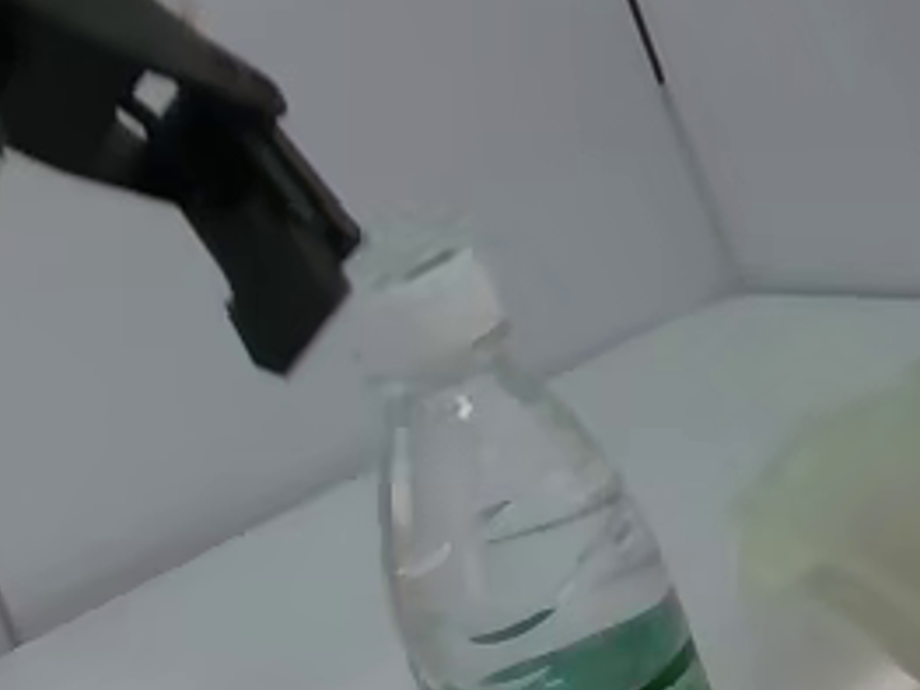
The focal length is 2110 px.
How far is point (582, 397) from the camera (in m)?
1.020
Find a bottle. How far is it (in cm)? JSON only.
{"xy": [536, 618], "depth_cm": 44.0}
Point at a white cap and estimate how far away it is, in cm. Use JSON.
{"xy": [421, 313], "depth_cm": 44.0}
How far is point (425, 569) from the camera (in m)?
0.446
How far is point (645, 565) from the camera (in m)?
0.454
